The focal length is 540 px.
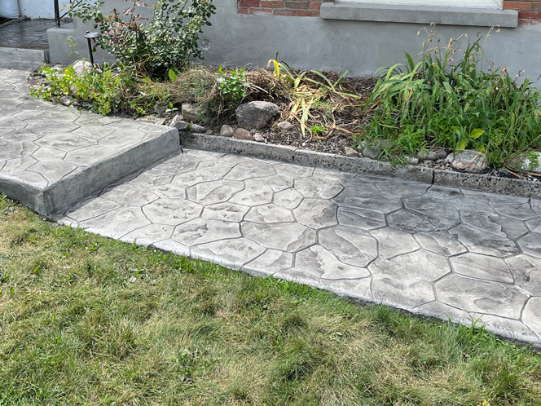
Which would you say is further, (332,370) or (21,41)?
(21,41)

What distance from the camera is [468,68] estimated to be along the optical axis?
5.03m

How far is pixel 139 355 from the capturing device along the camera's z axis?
2543mm

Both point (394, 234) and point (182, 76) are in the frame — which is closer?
point (394, 234)

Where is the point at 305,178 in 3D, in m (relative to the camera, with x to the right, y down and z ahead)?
(0.29, -0.21, 4.54)

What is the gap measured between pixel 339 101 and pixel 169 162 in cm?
186

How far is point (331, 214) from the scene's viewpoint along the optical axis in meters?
3.94

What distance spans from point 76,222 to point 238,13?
349cm

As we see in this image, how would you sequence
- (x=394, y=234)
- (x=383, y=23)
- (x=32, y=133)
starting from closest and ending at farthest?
(x=394, y=234) < (x=32, y=133) < (x=383, y=23)

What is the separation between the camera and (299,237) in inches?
142

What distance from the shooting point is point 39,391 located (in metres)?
2.31

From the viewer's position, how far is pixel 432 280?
318 cm

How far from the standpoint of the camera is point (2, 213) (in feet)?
12.1

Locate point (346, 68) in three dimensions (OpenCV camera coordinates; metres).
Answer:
(0.85, -1.52, 6.07)

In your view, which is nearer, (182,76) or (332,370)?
(332,370)

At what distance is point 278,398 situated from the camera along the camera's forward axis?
235cm

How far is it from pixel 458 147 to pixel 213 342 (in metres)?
2.89

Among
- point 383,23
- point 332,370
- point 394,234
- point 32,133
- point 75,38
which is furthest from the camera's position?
point 75,38

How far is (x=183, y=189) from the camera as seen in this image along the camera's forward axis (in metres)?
4.26

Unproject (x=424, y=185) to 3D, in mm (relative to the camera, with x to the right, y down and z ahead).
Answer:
(1276, -145, 4476)

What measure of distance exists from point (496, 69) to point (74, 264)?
14.1 feet

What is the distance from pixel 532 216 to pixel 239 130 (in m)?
2.60

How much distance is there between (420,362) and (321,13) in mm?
4320
